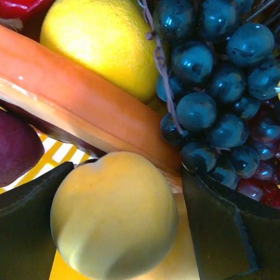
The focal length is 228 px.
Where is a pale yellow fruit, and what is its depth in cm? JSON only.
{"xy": [115, 216], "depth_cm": 8.8}
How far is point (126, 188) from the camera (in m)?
0.092
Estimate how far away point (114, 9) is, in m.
0.103
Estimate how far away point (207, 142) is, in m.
0.113
